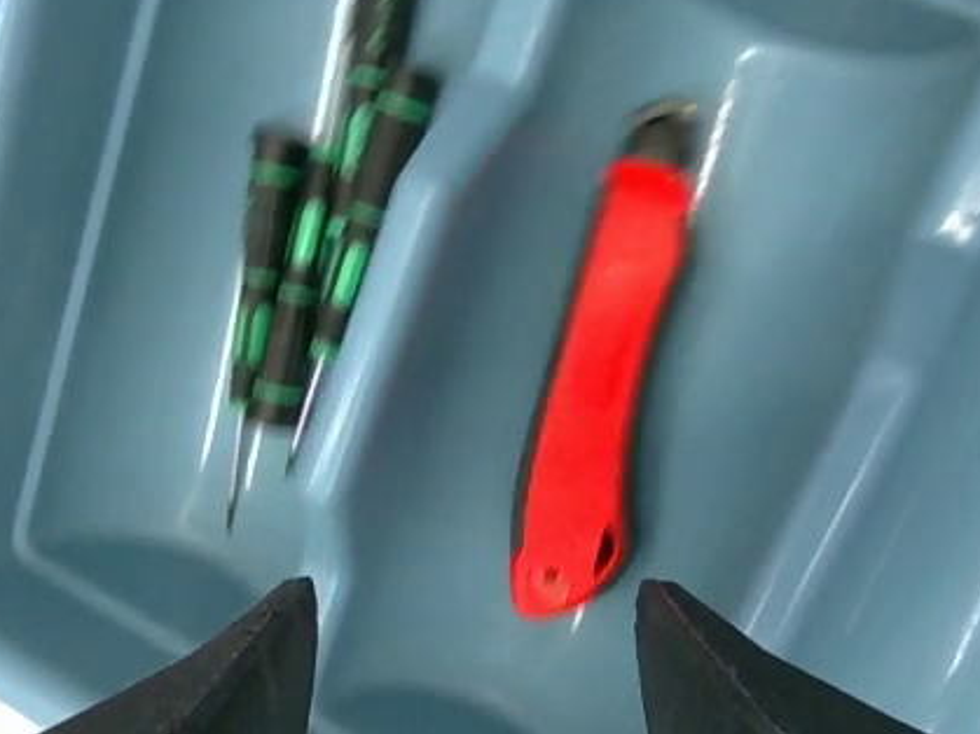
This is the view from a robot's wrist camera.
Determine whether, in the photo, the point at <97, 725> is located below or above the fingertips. In the photo, the point at <97, 725> is below the fingertips.
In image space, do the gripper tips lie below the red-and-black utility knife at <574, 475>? Yes.
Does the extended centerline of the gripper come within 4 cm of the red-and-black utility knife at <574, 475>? No.
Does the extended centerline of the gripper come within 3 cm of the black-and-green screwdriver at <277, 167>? No.
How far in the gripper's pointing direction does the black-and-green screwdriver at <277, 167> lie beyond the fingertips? 7.6 in from the fingertips.
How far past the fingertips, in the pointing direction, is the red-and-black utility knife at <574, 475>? Roughly 4.0 in ahead of the tips.
